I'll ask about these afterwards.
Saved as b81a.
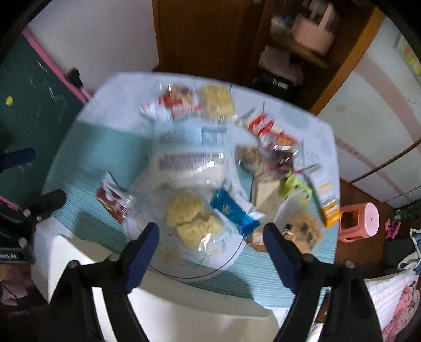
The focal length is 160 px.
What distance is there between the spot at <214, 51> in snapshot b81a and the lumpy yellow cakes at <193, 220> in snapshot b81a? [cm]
139

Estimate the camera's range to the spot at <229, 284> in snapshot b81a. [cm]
21

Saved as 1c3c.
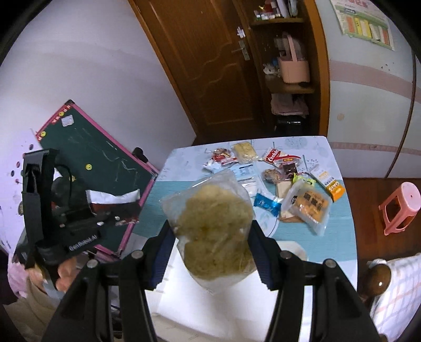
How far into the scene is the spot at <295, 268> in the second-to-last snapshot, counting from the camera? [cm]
6

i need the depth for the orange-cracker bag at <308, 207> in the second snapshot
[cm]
30

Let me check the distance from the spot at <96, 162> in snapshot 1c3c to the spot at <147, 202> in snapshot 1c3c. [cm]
36

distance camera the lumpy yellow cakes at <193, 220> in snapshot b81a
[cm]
21

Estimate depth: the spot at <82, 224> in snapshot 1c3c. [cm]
12

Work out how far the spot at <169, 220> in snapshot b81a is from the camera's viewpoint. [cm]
21

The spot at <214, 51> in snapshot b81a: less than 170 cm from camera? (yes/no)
yes

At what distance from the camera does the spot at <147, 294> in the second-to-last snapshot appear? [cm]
12

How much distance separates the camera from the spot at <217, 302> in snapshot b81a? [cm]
16

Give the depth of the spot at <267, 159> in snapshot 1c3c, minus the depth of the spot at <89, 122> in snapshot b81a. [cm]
19

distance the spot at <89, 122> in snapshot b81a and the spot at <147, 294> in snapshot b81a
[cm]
37

